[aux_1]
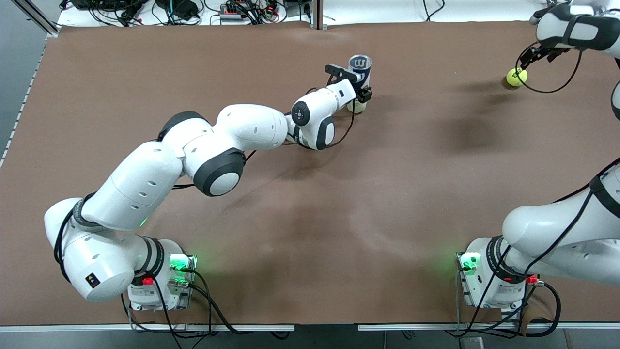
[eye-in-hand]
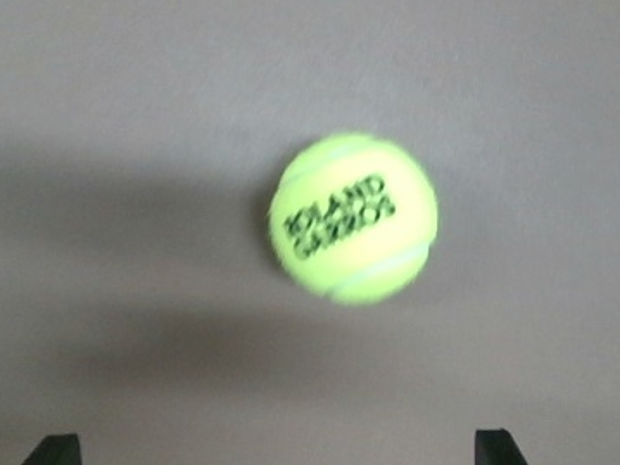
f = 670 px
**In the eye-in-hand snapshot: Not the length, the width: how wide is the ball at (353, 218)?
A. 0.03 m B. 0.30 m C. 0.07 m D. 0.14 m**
C.

